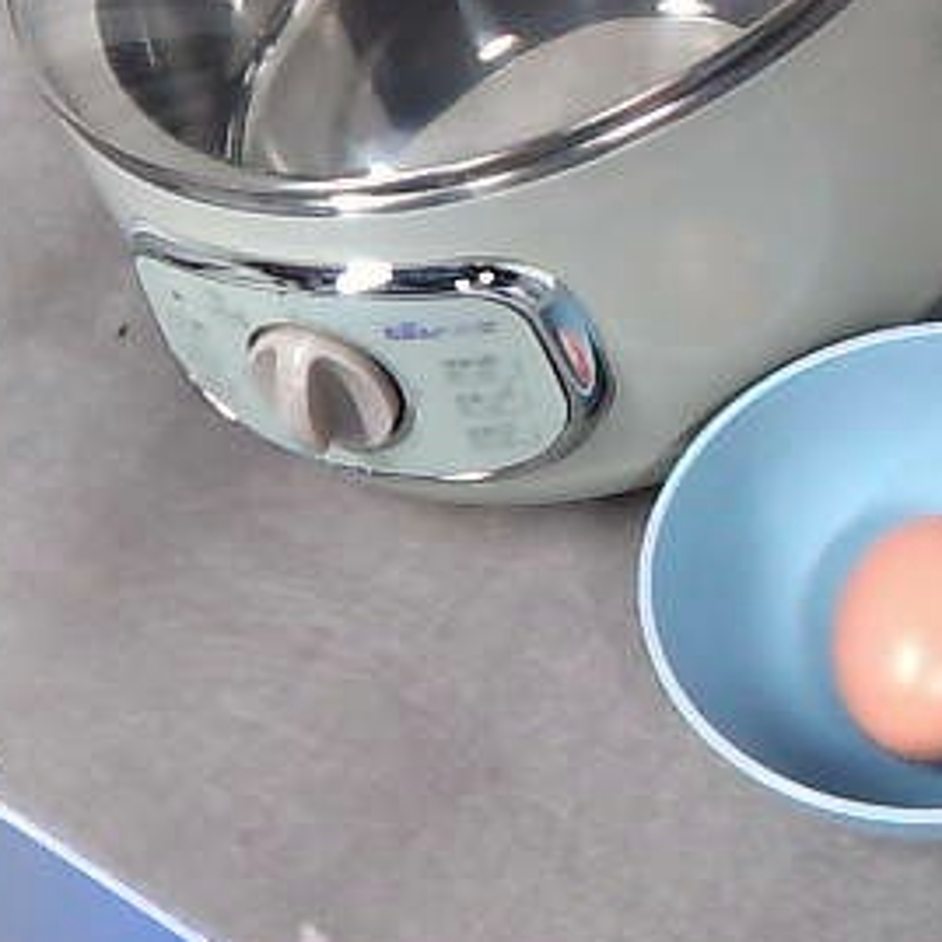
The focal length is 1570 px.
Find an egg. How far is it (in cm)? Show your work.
Pixel: (936, 614)
Edges: (936, 516), (936, 761)
Size in the image = 761 - 516 = 245 px
Actual size ≈ 5.6 cm
Depth = focal length * actual size / size in the image = 1570 * 5.6 / 245 = 35.9 cm
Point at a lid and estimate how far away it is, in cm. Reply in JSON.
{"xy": [323, 43], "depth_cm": 45.2}
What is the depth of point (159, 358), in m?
0.517
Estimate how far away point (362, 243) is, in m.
0.331
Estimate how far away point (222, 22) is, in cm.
43.6
